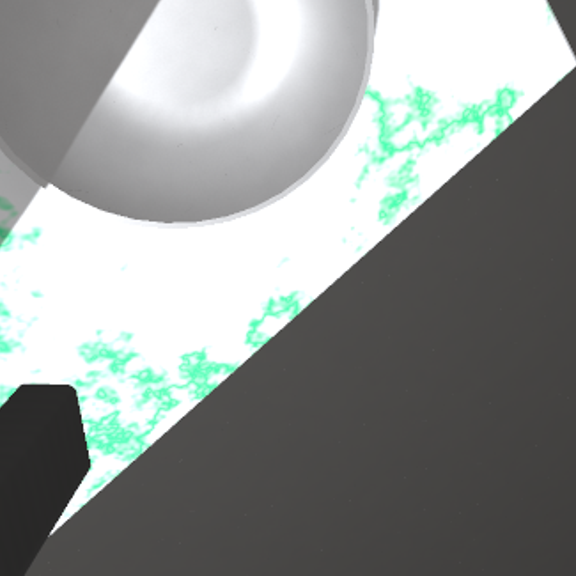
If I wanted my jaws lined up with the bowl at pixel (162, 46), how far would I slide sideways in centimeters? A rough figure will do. My estimate is 10 centimeters to the left.
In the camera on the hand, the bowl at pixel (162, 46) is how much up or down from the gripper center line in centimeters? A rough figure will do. Offset is 4 centimeters up.
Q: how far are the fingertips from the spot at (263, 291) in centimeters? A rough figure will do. roughly 28 centimeters
